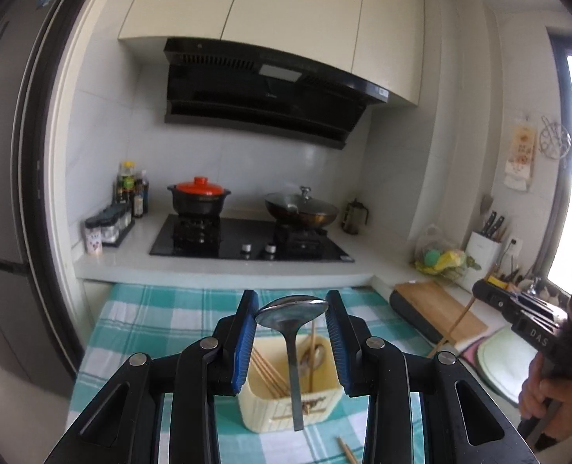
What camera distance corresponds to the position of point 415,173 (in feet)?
3.06

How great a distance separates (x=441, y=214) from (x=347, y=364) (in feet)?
3.81

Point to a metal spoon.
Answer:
(292, 329)

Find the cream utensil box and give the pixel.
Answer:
(288, 411)

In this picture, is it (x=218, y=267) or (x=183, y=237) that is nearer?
(x=218, y=267)

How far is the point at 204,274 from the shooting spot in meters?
0.65

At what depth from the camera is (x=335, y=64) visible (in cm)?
73.0

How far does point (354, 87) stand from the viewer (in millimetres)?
799

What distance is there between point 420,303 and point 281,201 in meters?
0.63

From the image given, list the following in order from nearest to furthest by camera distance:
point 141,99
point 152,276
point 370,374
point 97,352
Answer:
1. point 370,374
2. point 97,352
3. point 152,276
4. point 141,99

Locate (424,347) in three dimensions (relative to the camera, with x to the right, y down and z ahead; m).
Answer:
(0.399, 0.332, 0.554)

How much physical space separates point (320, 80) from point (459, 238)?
886 mm

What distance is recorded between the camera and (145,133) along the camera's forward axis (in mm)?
940

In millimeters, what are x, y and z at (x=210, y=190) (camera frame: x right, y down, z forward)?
(-275, -152, 840)

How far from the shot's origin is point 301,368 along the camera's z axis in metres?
0.40

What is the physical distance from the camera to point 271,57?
0.68 meters

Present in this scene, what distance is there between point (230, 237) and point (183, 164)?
45.7 cm

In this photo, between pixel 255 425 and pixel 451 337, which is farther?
pixel 451 337

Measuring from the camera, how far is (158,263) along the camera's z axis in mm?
644

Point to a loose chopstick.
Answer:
(349,456)
